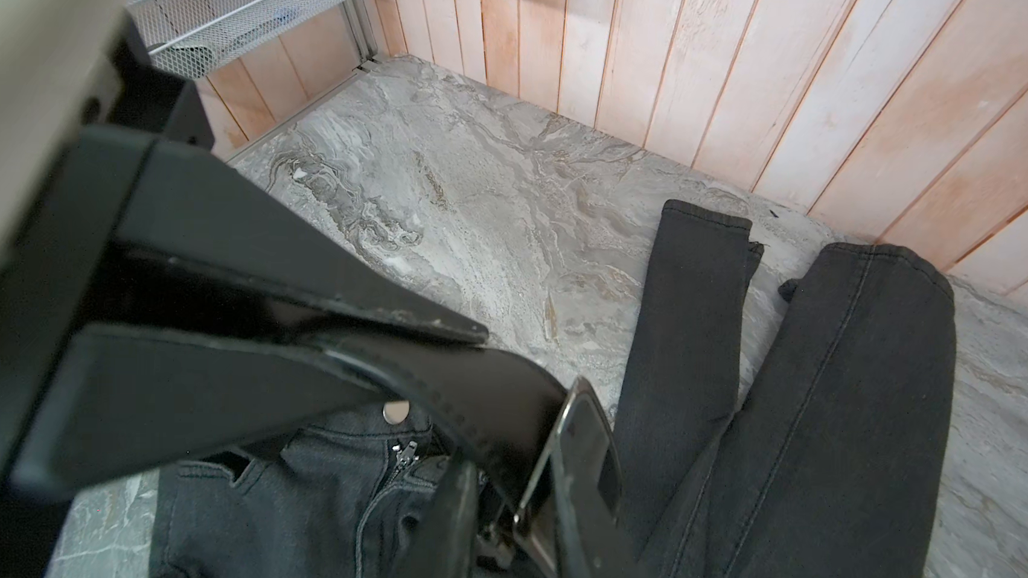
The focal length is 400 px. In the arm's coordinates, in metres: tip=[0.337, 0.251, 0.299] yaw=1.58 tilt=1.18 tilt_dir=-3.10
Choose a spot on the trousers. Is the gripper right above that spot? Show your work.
Trousers: at (841, 405)
Where the gripper would land: (521, 460)
Gap right in the image ≈ 0.255 m
Gap up in the image ≈ 0.098 m
Image right, in the arm's axes = (cos(yaw), sin(yaw)) = (cos(1.58), sin(1.58)) = (-0.009, 1.000)
Image up, in the arm's axes = (-sin(yaw), cos(yaw)) = (-1.000, -0.009)
Move = gap right * image right + gap up * image up = 0.255 * (-0.009, 1.000) + 0.098 * (-1.000, -0.009) = (-0.100, 0.254) m
Goal = tip + move = (0.337, 0.251) + (-0.100, 0.254) = (0.237, 0.505) m
Distance to move = sqrt((-0.100)^2 + 0.254^2) = 0.273 m
Lined up (within 0.02 m)? 0.273 >= 0.02, so no
